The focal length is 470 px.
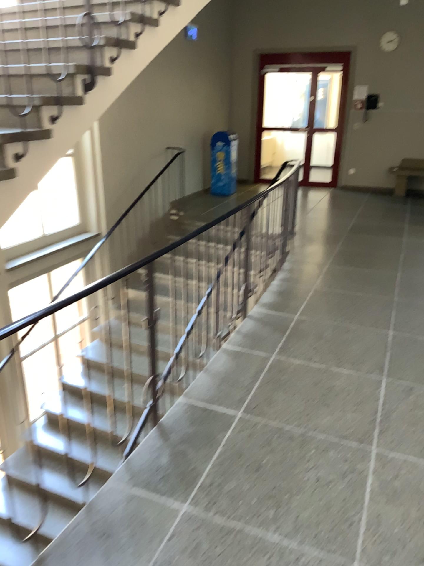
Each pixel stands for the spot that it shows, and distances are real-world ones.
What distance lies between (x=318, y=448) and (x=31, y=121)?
222 cm

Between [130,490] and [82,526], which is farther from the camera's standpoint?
[130,490]

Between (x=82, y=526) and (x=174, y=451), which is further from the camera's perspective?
(x=174, y=451)

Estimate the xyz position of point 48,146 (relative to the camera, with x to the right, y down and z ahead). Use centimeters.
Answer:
(-86, -70, 252)

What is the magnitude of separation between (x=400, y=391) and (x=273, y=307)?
4.75 feet

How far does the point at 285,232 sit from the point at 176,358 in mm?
2702

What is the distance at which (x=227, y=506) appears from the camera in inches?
77.9

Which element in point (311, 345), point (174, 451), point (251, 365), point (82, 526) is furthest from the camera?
point (311, 345)

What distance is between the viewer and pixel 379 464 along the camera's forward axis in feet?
7.25

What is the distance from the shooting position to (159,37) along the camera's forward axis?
10.8 feet

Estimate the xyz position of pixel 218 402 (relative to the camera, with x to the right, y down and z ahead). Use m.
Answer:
(0.04, 0.71, 2.67)

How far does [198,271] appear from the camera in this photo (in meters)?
2.83

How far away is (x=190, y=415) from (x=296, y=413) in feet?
1.90

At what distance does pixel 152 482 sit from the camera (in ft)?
6.93

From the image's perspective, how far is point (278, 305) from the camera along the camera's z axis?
404 cm

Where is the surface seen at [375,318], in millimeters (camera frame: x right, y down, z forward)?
(1294, 327, 3725)

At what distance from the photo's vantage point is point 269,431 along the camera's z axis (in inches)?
96.0

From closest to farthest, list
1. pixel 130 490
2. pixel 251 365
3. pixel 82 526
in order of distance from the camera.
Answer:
pixel 82 526 → pixel 130 490 → pixel 251 365

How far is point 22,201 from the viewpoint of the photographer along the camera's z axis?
237cm

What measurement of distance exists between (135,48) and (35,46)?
757 millimetres

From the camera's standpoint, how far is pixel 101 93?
285cm

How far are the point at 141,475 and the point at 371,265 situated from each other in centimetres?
356

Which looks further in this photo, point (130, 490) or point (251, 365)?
point (251, 365)
